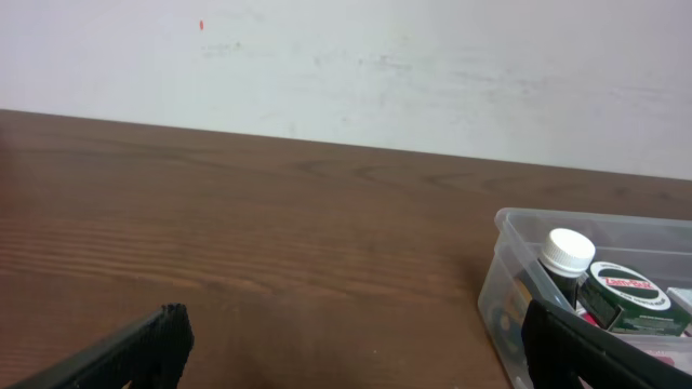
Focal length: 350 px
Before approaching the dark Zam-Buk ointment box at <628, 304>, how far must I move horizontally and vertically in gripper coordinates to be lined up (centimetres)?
right: 20.8 / down: 11.3

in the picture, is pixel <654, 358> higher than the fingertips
no

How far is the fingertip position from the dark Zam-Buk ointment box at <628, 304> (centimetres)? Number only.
26.9

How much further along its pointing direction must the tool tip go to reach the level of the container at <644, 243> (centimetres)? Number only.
19.6

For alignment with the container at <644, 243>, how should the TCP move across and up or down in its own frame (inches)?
right: 10.7 / down: 4.2

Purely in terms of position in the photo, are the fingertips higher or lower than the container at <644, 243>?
lower

